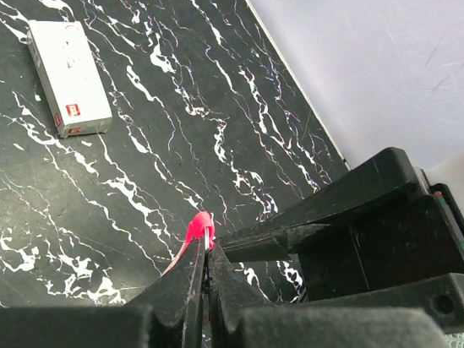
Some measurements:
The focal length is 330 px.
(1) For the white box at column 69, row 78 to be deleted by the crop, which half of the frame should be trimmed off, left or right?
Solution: Left
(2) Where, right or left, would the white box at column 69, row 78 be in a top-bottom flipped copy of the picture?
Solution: Left
